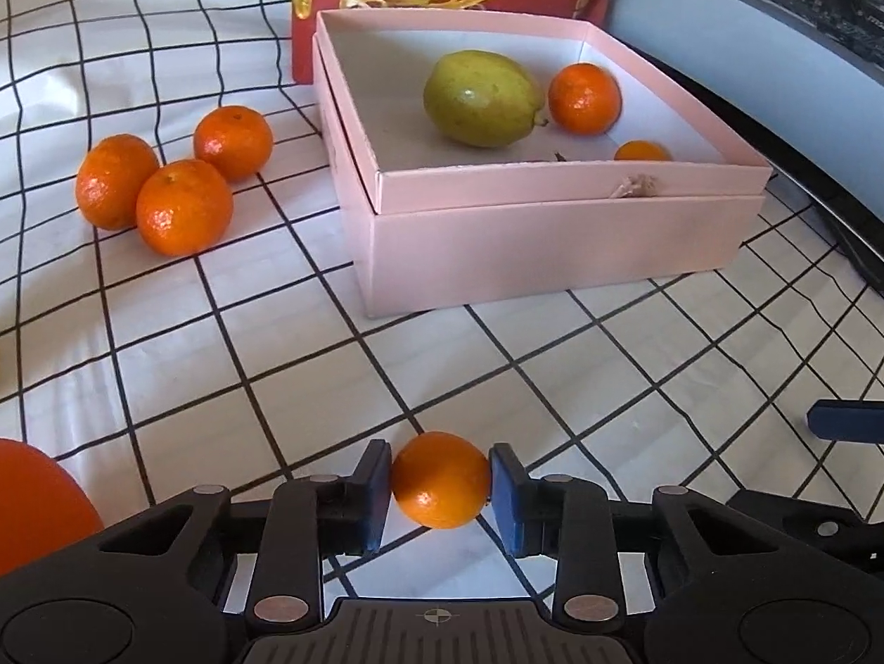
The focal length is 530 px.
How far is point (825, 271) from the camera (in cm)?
28.3
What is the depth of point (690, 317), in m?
0.236
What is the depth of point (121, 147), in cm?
20.9
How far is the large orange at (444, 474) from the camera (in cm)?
14.5
